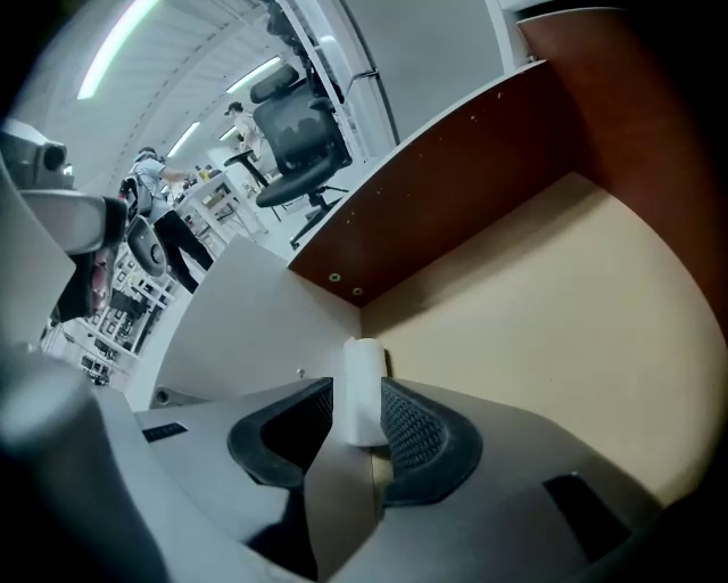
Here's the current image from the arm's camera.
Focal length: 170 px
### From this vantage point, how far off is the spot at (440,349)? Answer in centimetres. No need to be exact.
The depth is 12 centimetres.

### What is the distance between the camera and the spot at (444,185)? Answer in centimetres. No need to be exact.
The depth is 10 centimetres.

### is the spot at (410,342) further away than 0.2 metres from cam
nope

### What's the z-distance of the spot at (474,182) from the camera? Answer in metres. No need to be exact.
0.10 metres, roughly.

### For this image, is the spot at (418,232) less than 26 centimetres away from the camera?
yep

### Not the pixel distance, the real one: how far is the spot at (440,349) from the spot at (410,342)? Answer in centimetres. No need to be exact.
Best guess: 3 centimetres.

